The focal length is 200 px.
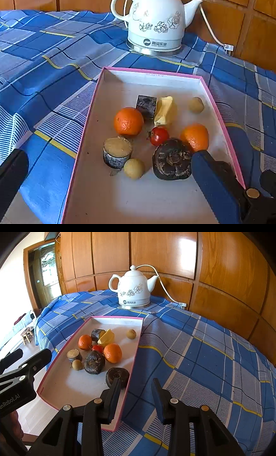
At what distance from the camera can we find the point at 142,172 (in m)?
0.210

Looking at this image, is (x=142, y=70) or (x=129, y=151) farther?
(x=142, y=70)

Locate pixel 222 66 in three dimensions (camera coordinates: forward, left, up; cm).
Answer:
(45.8, -21.9, 11.0)

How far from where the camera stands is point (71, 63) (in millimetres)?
371

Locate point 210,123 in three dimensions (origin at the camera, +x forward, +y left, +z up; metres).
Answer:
(0.296, -0.115, -0.020)

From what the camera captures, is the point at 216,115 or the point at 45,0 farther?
the point at 45,0

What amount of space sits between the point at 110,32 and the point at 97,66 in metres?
0.185

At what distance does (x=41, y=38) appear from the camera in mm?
498

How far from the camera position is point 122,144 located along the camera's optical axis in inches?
8.79

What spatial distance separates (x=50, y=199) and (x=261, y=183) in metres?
0.223

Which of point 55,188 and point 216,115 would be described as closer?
point 55,188

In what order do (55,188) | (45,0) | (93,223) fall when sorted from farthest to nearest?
(45,0) > (55,188) > (93,223)

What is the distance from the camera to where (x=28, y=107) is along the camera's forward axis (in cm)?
25.5

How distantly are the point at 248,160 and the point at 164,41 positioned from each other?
332 millimetres

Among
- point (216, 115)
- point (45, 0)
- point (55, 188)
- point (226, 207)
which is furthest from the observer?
point (45, 0)

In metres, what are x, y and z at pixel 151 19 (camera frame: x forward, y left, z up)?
(0.414, -0.036, 0.212)

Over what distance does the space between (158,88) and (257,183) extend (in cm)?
23.5

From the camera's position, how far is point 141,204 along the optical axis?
19.5cm

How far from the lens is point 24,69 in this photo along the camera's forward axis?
0.339 meters

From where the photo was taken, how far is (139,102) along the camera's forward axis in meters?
0.271

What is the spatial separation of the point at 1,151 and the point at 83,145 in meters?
0.136

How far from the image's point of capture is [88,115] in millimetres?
246

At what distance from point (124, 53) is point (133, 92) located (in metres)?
0.163
